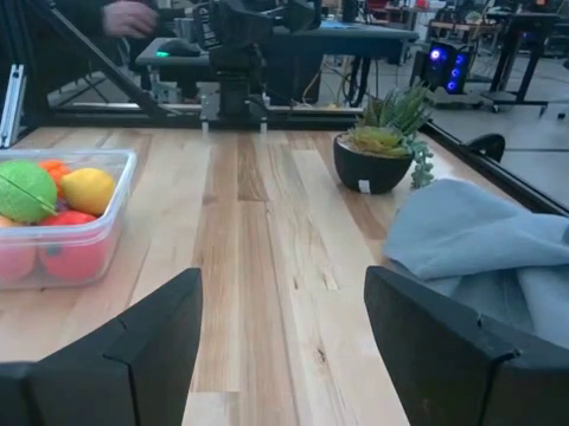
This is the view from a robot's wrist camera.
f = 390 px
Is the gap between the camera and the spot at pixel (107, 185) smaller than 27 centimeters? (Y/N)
N
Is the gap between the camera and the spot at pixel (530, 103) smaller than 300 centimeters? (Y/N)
N
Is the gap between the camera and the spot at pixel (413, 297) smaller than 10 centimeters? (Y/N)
Y
